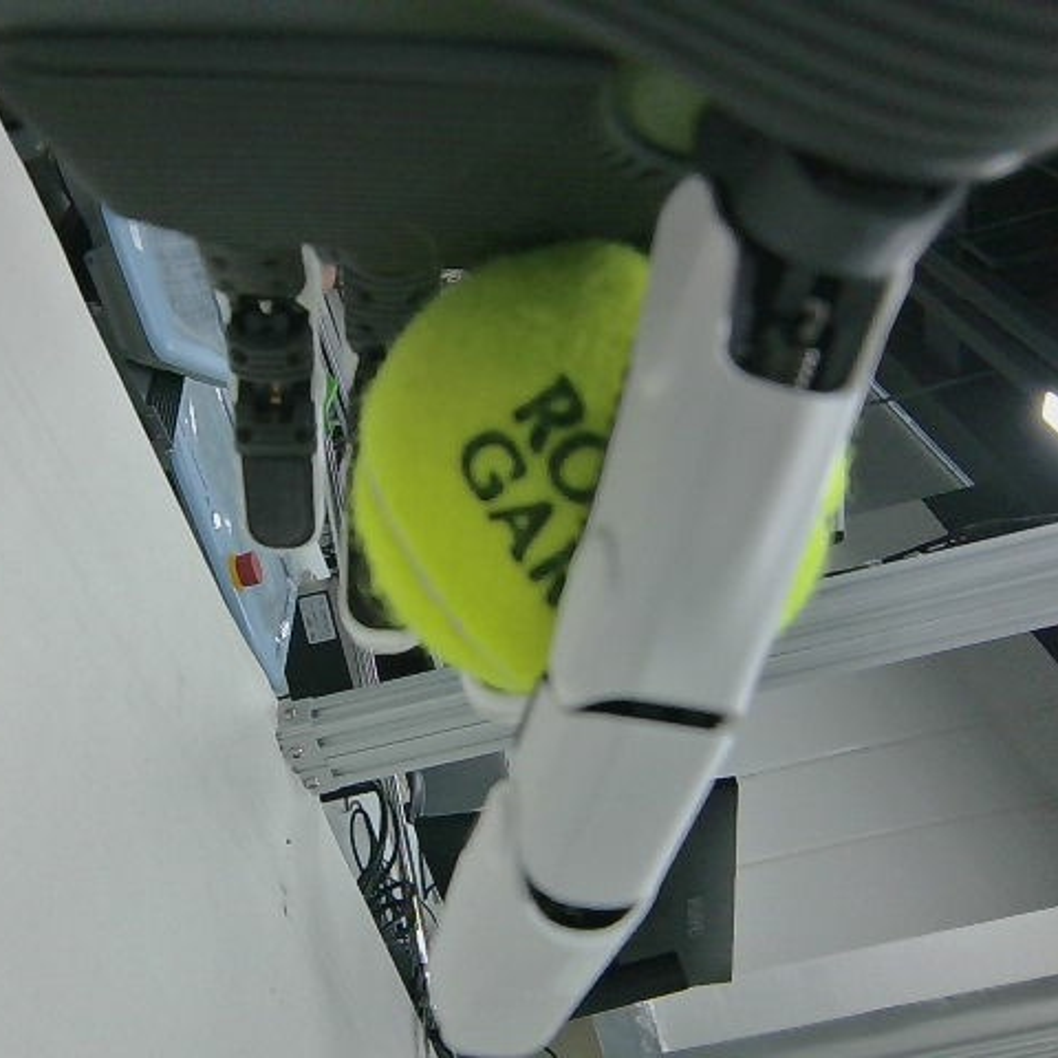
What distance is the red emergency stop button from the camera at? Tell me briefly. Approximately 851 millimeters.
